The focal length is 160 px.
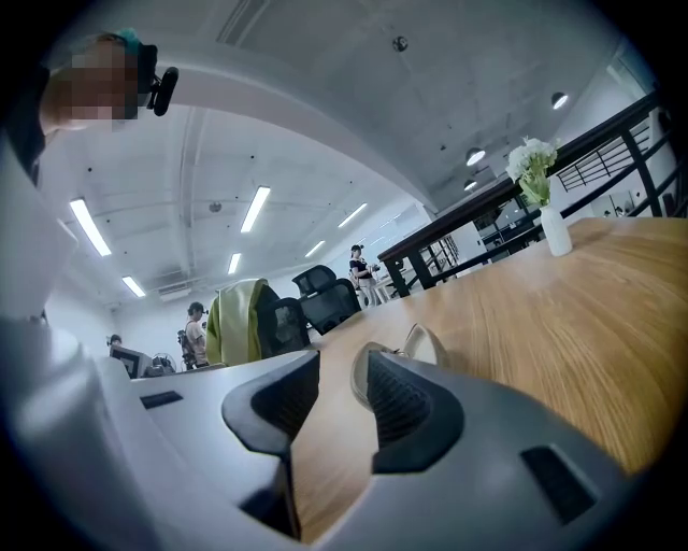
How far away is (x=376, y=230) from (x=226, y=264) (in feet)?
17.463

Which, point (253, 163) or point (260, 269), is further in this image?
point (260, 269)

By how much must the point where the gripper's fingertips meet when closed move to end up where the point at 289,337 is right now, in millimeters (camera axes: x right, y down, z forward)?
(-269, 287, 677)

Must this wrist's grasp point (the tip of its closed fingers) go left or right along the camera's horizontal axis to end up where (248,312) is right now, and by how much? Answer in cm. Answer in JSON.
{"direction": "left", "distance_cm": 38.8}

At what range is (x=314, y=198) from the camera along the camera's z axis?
14.572ft

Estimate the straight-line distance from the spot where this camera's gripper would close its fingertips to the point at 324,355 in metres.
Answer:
0.476

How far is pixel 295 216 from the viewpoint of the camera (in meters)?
4.777

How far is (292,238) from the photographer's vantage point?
19.004ft

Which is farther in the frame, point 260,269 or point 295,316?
point 260,269

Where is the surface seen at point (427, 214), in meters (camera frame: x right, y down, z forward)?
(2.501, -1.693, 4.337)

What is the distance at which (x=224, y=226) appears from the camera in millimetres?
3530

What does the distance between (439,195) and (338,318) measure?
250.26 inches

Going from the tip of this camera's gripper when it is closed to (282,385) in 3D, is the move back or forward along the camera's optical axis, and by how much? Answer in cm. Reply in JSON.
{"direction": "back", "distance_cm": 4.6}

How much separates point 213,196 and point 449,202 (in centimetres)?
696.4

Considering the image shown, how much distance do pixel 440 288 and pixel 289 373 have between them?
2.181 ft

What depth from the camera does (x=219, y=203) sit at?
6.787ft

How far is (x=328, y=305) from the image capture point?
1140 mm

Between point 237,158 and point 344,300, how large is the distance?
10.169 ft

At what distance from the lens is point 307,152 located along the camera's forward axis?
2850mm

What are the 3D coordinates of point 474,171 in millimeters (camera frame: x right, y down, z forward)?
(4542, -3456, 4127)

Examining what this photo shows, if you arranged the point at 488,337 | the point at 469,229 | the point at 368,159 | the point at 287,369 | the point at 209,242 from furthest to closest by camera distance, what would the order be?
the point at 469,229
the point at 209,242
the point at 368,159
the point at 488,337
the point at 287,369

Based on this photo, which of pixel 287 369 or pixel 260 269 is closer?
pixel 287 369

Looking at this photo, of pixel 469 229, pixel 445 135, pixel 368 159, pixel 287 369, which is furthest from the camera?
pixel 469 229

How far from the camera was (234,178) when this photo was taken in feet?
8.373

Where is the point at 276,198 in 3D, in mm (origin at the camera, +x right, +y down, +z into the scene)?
(-1667, -1849, 3719)

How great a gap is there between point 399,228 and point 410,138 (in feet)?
8.748

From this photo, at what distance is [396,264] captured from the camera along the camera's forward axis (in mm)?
879
